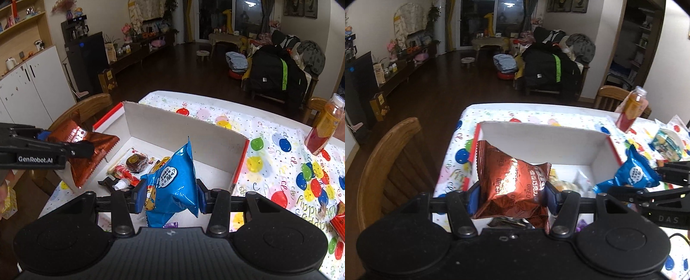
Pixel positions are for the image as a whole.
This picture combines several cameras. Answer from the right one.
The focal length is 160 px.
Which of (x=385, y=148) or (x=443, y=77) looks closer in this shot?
(x=385, y=148)

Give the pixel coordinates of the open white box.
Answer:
(538, 140)

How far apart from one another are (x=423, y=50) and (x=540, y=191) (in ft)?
12.652

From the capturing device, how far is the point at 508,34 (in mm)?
3697

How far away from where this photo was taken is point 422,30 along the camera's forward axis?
2.572 meters

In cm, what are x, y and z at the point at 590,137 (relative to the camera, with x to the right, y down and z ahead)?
(16.3, -1.9, 31.6)

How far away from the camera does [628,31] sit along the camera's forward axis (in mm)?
2183

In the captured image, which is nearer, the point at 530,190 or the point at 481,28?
the point at 530,190

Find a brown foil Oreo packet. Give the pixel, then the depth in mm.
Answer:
(511, 182), 124 mm

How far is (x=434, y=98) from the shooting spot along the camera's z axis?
1.886m

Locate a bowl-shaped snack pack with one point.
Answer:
(666, 141)

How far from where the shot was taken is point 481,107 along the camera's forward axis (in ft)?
1.688

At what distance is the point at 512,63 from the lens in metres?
2.252

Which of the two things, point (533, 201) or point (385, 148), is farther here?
point (385, 148)

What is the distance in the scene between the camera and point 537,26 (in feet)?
11.401

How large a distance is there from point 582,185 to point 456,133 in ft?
1.092

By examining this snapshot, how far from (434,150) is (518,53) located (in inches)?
82.09

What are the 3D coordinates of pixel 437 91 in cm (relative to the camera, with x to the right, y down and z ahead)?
(-109.5, -79.2, 202.5)

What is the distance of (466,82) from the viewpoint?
223.9cm

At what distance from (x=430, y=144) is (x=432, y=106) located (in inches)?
26.89
